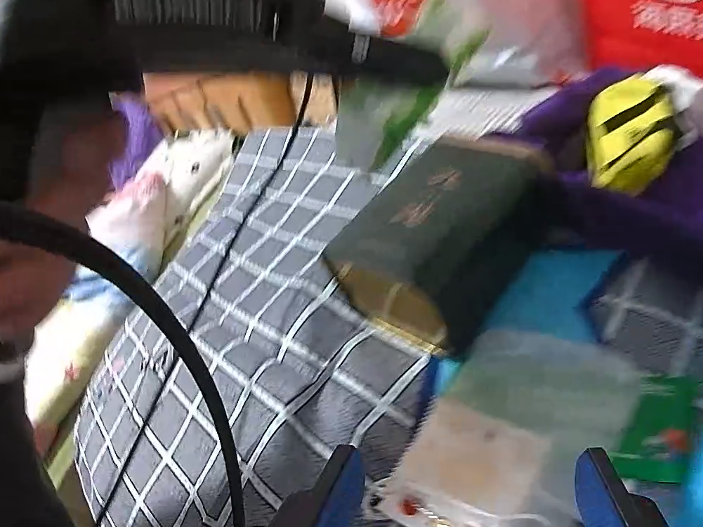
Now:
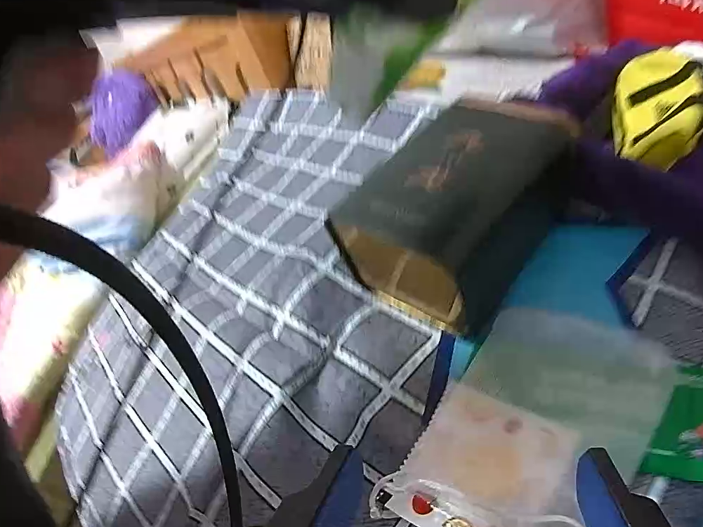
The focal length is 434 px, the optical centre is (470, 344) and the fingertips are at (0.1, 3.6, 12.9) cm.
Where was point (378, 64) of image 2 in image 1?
[378, 129]
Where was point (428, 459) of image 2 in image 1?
[415, 466]
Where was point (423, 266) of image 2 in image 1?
[412, 295]
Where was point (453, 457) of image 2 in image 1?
[437, 464]
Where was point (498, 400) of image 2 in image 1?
[478, 412]
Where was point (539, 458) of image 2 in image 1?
[514, 463]
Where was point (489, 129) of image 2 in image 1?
[467, 167]
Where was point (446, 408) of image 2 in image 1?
[432, 421]
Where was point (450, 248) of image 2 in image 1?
[431, 278]
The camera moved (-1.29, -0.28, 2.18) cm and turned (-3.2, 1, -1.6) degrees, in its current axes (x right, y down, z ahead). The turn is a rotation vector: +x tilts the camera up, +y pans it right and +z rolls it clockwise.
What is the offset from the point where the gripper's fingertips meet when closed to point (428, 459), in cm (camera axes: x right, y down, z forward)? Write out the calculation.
Match in image 1: (415, 466)
Lens distortion: small
Corrected for the turn = (415, 466) rotated by (3.2, -1, 1.6) degrees = (405, 439)
Disparity in x = 405 − 428 = -23 px
Pixels from centre = 405 − 470 = -65 px
Depth = (focal length × move right − pixels from centre × move ahead) ÷ disparity = (434 × (-1.29) − (-65) × 2.18) ÷ (-23) = (-559.86 − (-141.7)) ÷ (-23) = -418.16 ÷ (-23) = 18.2 cm
Right of the camera = (x − centre x) × depth ÷ focal length = (428 − 470) × 18.2 ÷ 434 = -1.8 cm
Down from the camera = (y − centre y) × depth ÷ focal length = (459 − 344) × 18.2 ÷ 434 = 4.8 cm
From the fingertips = (right, down, depth) − fingertips = (-1.8, 4.8, 18.2) − (0.1, 3.6, 12.9) = (-1.9, 1.2, 5.3) cm
Is that point where the fingertips would close? no
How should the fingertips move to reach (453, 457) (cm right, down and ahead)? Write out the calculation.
Match in image 1: (437, 464)
Lens distortion: small
Corrected for the turn = (437, 464) rotated by (3.2, -1, 1.6) degrees = (427, 437)
Disparity in x = 427 − 453 = -26 px
Pixels from centre = 427 − 470 = -43 px
Depth = (focal length × move right − pixels from centre × move ahead) ÷ disparity = (434 × (-1.29) − (-43) × 2.18) ÷ (-26) = (-559.86 − (-93.74)) ÷ (-26) = -466.12 ÷ (-26) = 17.9 cm
Right of the camera = (x − centre x) × depth ÷ focal length = (453 − 470) × 17.9 ÷ 434 = -0.7 cm
Down from the camera = (y − centre y) × depth ÷ focal length = (457 − 344) × 17.9 ÷ 434 = 4.7 cm
From the fingertips = (right, down, depth) − fingertips = (-0.7, 4.7, 17.9) − (0.1, 3.6, 12.9) = (-0.8, 1.1, 5.0) cm
Is that point where the fingertips would close? no
